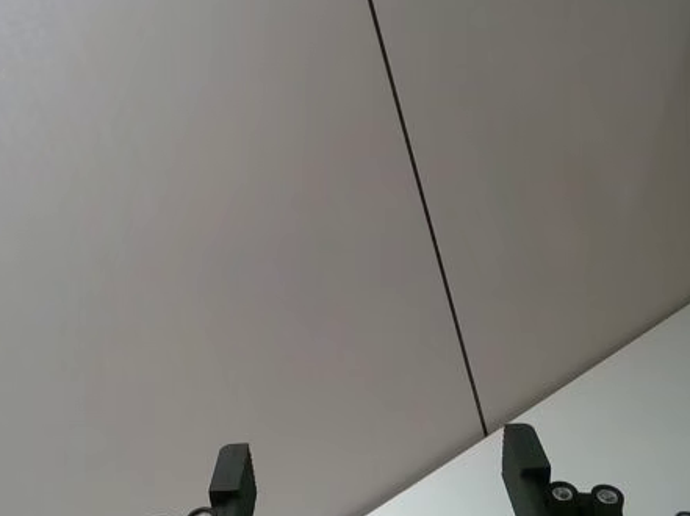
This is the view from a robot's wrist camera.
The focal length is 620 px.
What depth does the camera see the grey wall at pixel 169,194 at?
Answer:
0.451 m
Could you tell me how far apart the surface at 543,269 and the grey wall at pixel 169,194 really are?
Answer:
0.378 m
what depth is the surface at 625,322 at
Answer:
0.694 m
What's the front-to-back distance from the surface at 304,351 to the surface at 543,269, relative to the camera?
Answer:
0.105 m
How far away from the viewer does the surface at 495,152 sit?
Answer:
0.573 m
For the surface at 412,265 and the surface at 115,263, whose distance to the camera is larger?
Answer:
The surface at 412,265
